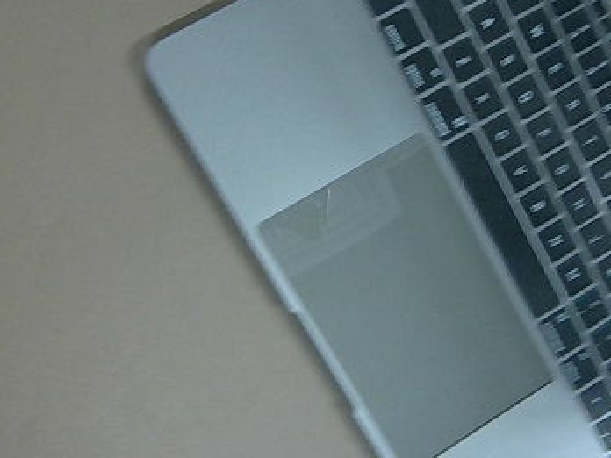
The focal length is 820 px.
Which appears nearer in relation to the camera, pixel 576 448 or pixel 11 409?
pixel 11 409

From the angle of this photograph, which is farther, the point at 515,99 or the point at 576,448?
the point at 576,448

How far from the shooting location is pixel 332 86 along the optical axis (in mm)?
353

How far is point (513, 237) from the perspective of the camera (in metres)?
0.375

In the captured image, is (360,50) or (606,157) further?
(606,157)

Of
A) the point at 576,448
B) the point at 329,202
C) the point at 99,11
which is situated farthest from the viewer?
the point at 576,448

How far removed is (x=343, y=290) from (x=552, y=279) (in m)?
0.101

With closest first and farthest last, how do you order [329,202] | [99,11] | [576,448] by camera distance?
[99,11] → [329,202] → [576,448]

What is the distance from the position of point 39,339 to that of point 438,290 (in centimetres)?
17.2

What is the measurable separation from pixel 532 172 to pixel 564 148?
0.064 ft

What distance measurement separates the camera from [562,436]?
1.299 feet

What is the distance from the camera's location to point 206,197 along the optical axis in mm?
355

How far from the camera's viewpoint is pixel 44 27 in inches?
13.21

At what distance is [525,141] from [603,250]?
0.221 ft

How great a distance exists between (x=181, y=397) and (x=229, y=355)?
27 mm

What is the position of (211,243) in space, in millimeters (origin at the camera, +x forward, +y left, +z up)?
(359, 40, -6)

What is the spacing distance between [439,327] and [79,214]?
165 mm

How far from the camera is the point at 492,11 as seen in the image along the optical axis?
1.169 ft

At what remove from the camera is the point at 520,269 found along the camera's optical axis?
37.9 centimetres

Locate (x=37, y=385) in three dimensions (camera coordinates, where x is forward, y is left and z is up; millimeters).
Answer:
(358, 110, -64)

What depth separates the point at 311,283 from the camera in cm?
36.6

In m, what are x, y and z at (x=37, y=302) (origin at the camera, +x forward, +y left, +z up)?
(0.353, 0.109, -0.030)

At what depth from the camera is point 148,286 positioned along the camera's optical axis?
1.175ft
